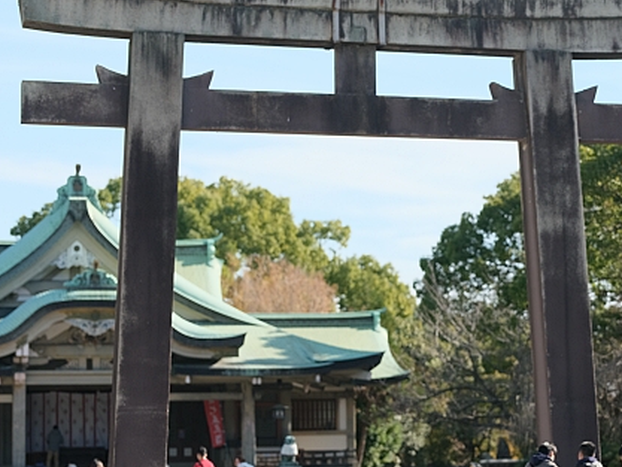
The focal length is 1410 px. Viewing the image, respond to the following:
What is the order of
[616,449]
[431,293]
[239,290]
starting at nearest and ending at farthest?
[616,449] < [431,293] < [239,290]

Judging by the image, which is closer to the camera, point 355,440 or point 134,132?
point 134,132

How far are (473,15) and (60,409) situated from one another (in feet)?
83.1

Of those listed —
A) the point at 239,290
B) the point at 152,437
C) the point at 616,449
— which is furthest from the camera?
the point at 239,290

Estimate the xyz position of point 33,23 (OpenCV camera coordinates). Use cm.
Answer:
(-259, -198, 1379)

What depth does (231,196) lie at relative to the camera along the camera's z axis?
200ft

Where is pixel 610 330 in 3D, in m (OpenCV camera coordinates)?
(5.97, 1.93, 27.79)

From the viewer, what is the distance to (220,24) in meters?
14.5

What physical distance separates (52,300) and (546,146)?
20465 millimetres

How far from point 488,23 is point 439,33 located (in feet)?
1.84

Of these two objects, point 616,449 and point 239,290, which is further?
point 239,290

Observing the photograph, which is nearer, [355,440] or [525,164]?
[525,164]

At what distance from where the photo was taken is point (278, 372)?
115ft

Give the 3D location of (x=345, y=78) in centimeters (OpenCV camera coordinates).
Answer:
(36, -160, 1471)

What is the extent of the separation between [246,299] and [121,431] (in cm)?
4103

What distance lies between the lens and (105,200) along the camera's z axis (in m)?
61.2

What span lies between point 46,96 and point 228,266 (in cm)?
4457

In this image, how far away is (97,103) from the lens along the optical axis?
1406 centimetres

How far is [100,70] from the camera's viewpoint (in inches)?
557

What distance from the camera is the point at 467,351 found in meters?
32.8

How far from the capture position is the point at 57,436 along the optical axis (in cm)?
3619

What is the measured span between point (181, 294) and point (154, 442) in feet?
75.5

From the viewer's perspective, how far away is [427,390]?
35.1m
